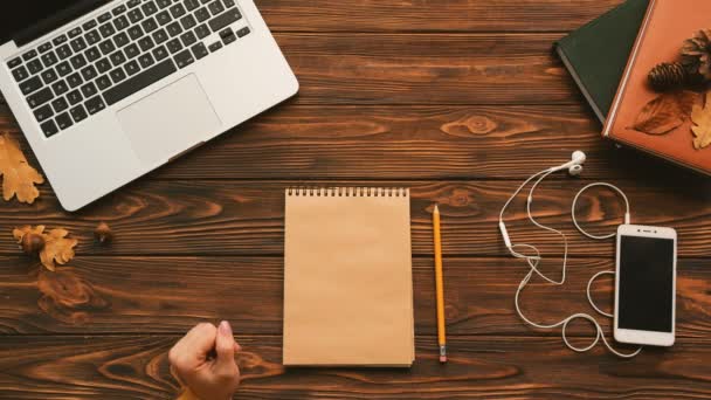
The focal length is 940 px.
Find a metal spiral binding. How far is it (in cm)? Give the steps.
Pixel: (347, 192)
Endpoints: (287, 191), (408, 192)
Size in the image = sqrt((408 - 287)**2 + (192 - 191)**2) = 121 px
Actual size ~ 14.5 cm
Distance = focal length * actual size / size in the image = 940 * 14.5 / 121 = 112.6 cm
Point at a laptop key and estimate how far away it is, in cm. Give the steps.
Pixel: (139, 82)
Endpoints: (105, 100), (173, 63)
Size in the image = sqrt((173 - 105)**2 + (100 - 63)**2) = 77 px
Actual size ~ 9.1 cm
Distance = focal length * actual size / size in the image = 940 * 9.1 / 77 = 111.1 cm
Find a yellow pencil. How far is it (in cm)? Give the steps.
Pixel: (440, 287)
Endpoints: (436, 205), (443, 361)
Size in the image = sqrt((443 - 436)**2 + (361 - 205)**2) = 156 px
Actual size ~ 18.2 cm
Distance = focal length * actual size / size in the image = 940 * 18.2 / 156 = 109.7 cm
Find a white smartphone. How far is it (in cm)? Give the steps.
Pixel: (646, 285)
Endpoints: (646, 226), (646, 344)
Size in the image = 344 - 226 = 118 px
Actual size ~ 13.8 cm
Distance = focal length * actual size / size in the image = 940 * 13.8 / 118 = 109.9 cm
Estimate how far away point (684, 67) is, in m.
1.072
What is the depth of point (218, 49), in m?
1.119
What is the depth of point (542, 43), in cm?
116.1
